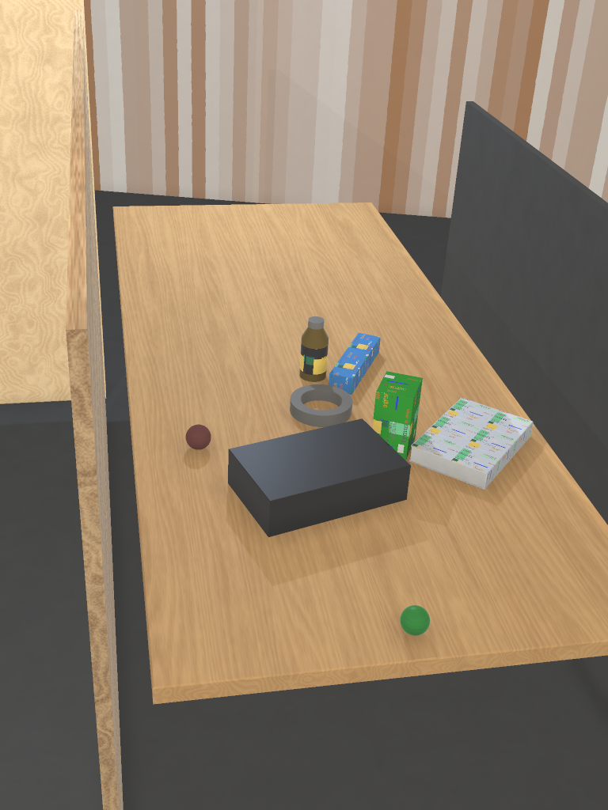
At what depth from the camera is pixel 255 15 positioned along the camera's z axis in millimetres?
4398

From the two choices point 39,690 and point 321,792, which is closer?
point 321,792

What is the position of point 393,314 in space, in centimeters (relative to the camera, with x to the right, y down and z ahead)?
(19.8, -19.9, 220.8)

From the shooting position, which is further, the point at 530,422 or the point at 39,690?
the point at 39,690

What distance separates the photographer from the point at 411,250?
4390 millimetres

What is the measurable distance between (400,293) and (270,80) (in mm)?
2558

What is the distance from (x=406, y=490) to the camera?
1594 mm

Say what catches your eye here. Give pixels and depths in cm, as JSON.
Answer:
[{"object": "book", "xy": [471, 442], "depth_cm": 170.5}, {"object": "ball", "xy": [198, 437], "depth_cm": 167.4}]

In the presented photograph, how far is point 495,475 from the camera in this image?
1.670 metres

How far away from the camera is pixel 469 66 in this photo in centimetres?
442.5

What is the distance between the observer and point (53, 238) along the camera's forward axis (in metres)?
2.861

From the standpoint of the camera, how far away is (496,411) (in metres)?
1.799

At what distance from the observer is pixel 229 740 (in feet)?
6.627

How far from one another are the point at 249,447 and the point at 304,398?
27.9 cm

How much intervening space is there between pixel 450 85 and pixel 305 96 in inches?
25.79

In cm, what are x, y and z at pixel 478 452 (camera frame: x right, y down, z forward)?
(29.2, 7.9, 168.0)

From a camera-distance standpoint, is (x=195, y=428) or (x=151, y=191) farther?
(x=151, y=191)

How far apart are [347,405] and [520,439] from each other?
310 millimetres
